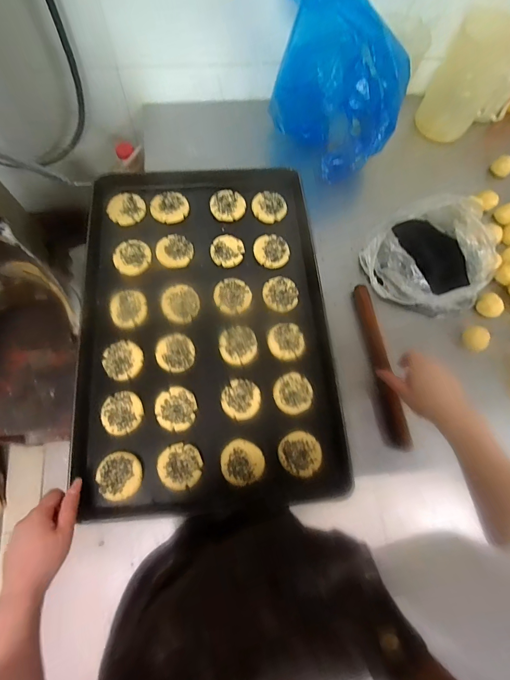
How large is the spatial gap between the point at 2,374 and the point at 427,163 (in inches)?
45.78

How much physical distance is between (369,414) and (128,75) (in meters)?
0.860

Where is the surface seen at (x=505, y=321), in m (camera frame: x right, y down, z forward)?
(0.440, -0.034, 0.652)

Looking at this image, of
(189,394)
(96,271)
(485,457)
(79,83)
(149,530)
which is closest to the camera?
(485,457)

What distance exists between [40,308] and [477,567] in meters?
0.975

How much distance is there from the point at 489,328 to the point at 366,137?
42.0 cm

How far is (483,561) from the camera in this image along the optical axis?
293mm

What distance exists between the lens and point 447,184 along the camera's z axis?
0.850m

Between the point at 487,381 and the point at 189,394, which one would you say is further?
the point at 487,381

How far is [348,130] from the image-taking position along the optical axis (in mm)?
660

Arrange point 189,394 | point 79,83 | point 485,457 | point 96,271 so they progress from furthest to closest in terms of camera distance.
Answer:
point 79,83, point 96,271, point 189,394, point 485,457

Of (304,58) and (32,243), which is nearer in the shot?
(304,58)

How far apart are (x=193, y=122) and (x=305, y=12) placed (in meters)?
0.292

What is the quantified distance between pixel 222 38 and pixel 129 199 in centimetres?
40.1

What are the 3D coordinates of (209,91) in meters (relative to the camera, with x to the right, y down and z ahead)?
(-0.104, -0.570, 0.801)

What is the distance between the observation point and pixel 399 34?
2.254ft

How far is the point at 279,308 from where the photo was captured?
0.616 m

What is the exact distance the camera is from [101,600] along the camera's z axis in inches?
42.00

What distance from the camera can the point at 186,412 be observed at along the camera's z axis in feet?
1.749

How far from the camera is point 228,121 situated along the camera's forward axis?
0.783 metres

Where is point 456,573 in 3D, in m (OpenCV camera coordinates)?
(0.161, 0.186, 0.301)

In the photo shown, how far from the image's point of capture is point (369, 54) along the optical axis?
23.69 inches

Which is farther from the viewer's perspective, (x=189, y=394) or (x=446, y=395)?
(x=189, y=394)
